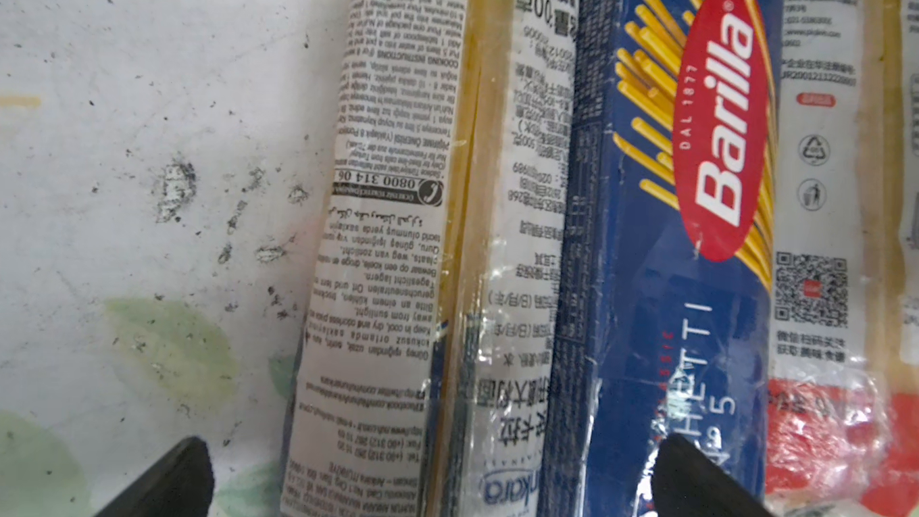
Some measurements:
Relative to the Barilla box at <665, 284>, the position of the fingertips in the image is lower.
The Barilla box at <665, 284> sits 85 mm from the gripper's fingertips.
